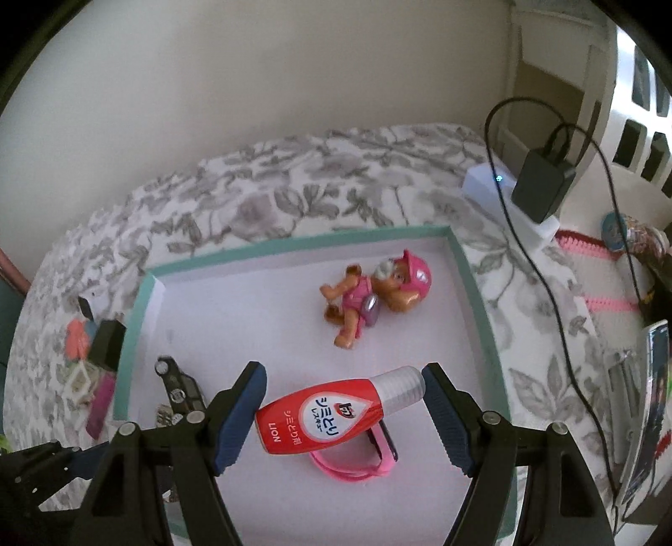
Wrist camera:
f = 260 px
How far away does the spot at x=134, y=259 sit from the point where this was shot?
27.2 cm.

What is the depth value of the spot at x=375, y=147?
32.1 cm.

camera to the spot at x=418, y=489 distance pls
12.5 cm.

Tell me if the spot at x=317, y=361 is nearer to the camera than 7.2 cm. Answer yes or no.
No.

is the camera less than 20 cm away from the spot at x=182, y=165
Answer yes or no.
No.

